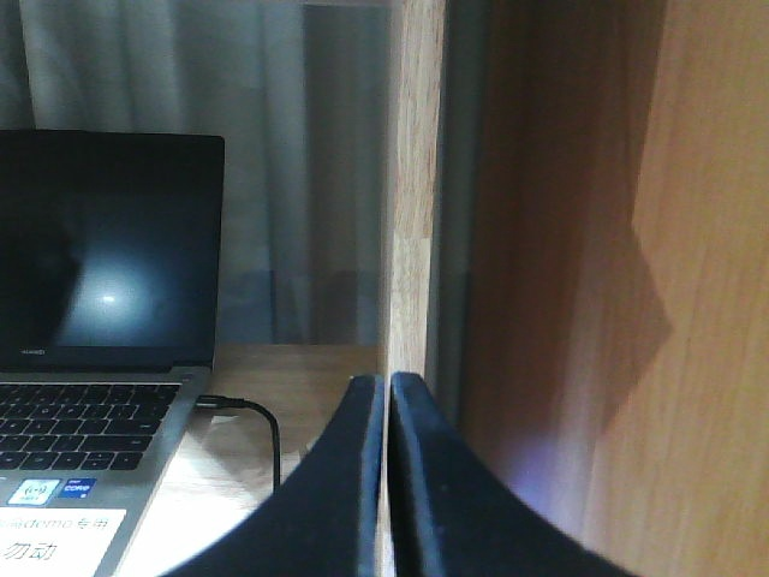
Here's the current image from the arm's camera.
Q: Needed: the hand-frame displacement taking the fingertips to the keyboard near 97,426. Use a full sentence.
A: Relative to the gripper's fingertips, the keyboard near 97,426 is positioned 20 centimeters left, 19 centimeters down and 26 centimeters forward.
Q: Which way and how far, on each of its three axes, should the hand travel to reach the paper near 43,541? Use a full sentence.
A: In the tool frame, the paper near 43,541 is offset from the fingertips by 18 centimeters left, 18 centimeters down and 15 centimeters forward.
